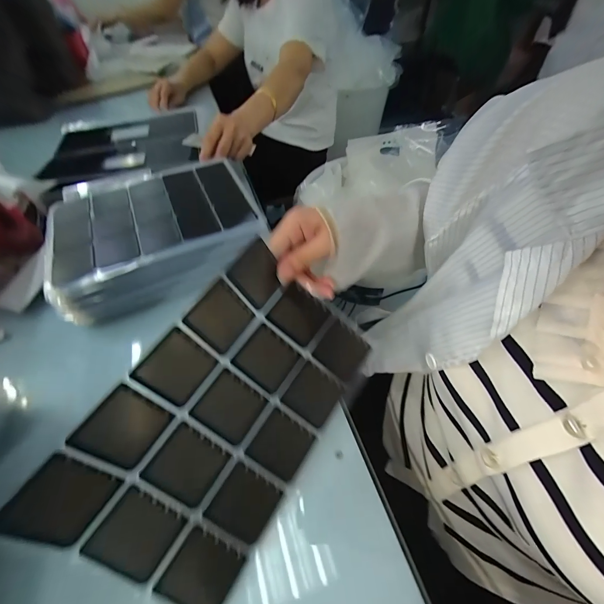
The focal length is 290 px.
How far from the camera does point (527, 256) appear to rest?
0.191 metres

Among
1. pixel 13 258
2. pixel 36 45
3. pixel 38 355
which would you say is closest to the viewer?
pixel 38 355

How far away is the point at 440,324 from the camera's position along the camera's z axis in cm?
27.5

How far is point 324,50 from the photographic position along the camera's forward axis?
762mm

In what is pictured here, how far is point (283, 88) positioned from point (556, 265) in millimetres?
834

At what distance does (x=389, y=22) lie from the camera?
1.649 m

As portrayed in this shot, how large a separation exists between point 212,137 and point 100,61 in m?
1.044

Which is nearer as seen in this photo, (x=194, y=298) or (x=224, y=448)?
(x=224, y=448)

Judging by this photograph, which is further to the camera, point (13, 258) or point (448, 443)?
point (13, 258)

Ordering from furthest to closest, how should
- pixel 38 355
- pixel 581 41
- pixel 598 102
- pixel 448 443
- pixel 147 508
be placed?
1. pixel 581 41
2. pixel 38 355
3. pixel 448 443
4. pixel 147 508
5. pixel 598 102

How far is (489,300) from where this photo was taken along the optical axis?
222mm

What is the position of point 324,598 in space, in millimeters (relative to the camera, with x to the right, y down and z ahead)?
(25, 330, 328)

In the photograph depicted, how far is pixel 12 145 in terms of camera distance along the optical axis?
0.941 meters

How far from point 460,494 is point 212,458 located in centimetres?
26.9

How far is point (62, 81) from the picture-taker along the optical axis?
3.200 ft

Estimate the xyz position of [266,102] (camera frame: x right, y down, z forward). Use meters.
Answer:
(-0.072, -0.403, 0.594)

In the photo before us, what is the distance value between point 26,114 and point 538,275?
1.354 metres

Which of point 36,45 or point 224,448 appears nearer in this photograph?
point 224,448

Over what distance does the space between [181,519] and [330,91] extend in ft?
3.521

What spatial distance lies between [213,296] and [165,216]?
227 millimetres

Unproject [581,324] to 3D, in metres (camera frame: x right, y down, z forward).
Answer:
(0.172, 0.014, 0.182)

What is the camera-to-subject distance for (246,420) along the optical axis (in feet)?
0.858

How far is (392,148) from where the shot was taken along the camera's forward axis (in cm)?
100.1
